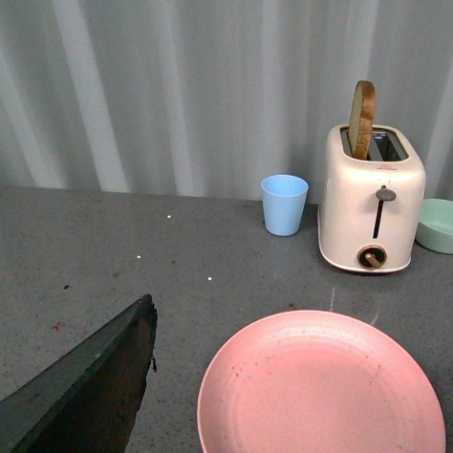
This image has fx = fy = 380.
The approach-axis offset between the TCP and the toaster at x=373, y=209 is 0.366 m.
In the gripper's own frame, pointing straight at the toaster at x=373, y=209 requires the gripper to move down.
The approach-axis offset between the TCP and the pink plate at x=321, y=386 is 0.189 m.
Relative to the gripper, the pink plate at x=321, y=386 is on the right.
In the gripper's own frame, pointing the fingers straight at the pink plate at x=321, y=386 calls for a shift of 0.038 m right and 0.278 m down.
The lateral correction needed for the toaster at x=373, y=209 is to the right.
